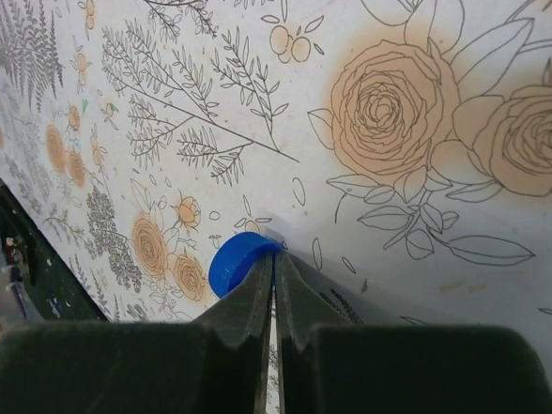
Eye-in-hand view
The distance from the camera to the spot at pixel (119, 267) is 26.6 cm.
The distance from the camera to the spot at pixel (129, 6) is 18.9 cm.
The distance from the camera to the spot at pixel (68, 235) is 32.9 cm.
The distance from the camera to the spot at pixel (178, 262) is 20.9 cm.
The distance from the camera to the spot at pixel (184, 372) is 3.2 cm.
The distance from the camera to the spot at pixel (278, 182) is 14.6 cm.
